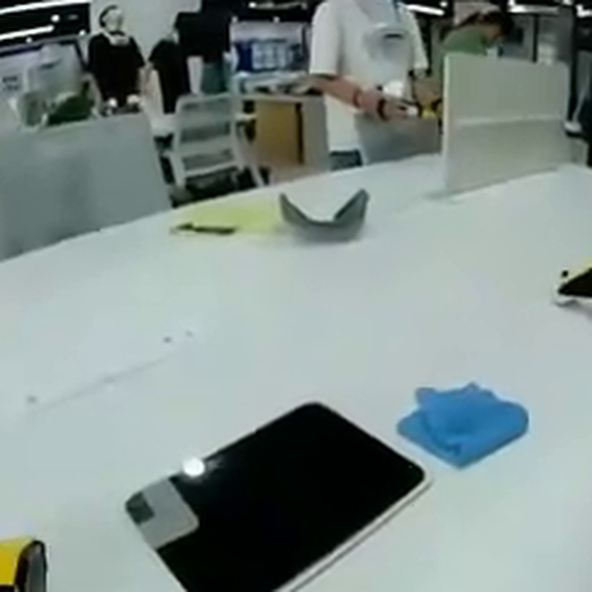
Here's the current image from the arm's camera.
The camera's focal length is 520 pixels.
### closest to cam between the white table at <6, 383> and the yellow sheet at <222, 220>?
The white table

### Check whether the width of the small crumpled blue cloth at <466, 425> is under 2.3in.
No

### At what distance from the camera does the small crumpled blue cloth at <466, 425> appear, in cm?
48.8cm

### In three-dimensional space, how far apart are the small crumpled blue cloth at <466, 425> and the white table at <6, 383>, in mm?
562mm

